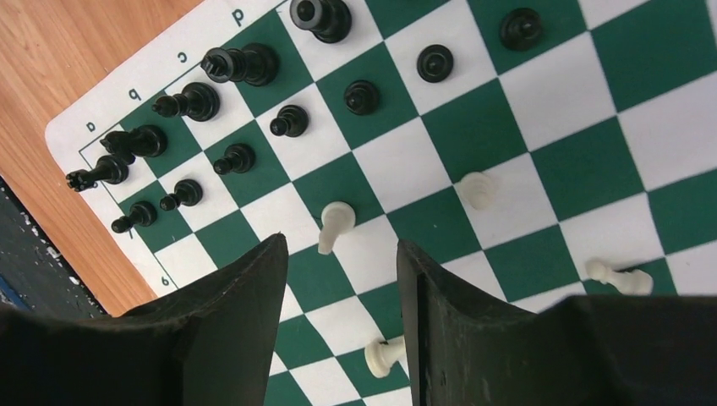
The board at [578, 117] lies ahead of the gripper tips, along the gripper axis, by 1.8 inches.
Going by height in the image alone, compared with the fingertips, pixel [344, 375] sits lower.
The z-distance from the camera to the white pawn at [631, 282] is 6.5 inches.
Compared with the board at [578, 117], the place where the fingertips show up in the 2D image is lower.
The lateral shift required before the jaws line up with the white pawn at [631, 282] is 5.3 inches right.
